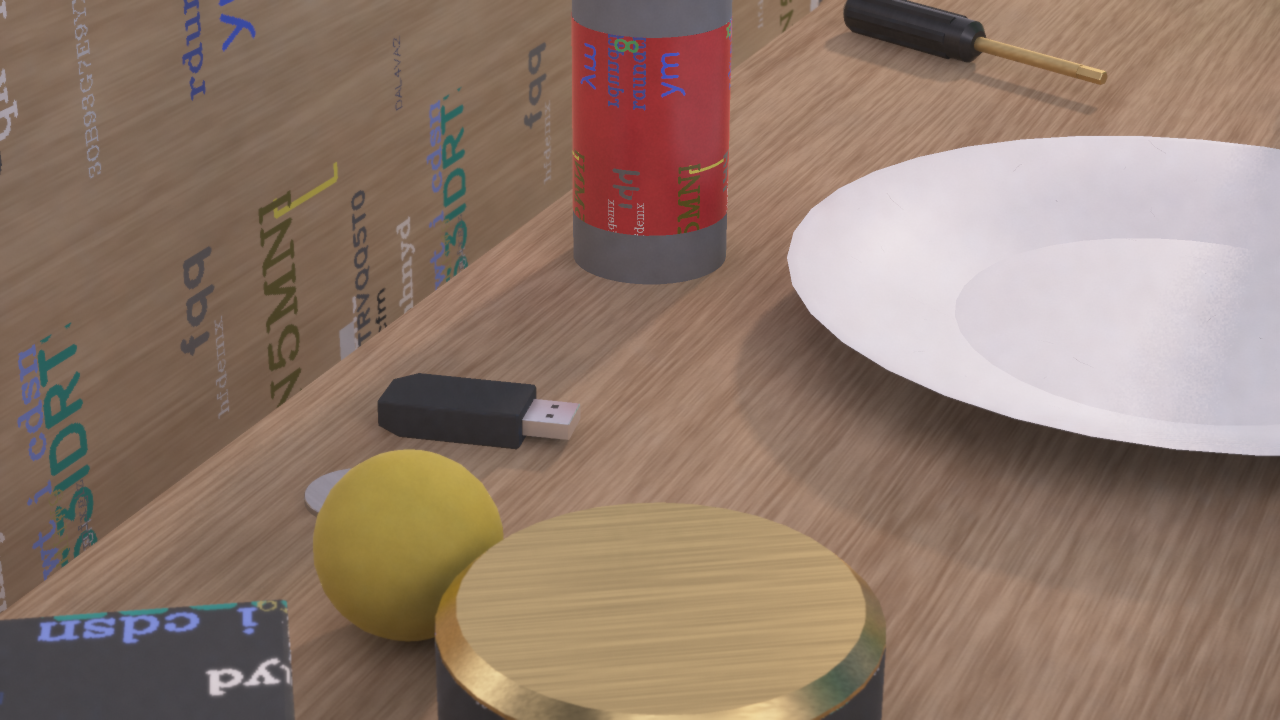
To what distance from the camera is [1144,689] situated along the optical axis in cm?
47.3

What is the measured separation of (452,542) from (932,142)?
0.350m

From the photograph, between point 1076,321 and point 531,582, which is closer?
point 531,582

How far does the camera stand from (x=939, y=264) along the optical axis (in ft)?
2.155

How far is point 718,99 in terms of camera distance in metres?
0.648

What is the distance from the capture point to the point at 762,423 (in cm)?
58.2

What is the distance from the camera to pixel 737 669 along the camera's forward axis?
414 mm

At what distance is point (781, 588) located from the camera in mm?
440

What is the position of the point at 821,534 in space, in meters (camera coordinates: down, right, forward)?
(0.040, 0.042, 0.530)

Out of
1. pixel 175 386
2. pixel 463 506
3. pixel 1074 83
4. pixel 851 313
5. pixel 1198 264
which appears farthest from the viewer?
pixel 175 386

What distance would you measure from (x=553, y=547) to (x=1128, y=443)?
0.183 meters

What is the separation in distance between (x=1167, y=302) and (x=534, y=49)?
0.601 metres

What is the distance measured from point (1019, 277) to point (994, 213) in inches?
1.37

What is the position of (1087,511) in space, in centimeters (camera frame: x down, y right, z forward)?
(3.5, 10.5, 54.1)

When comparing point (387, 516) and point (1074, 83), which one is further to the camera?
point (1074, 83)

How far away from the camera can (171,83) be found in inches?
35.44

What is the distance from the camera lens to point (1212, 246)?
0.680 m

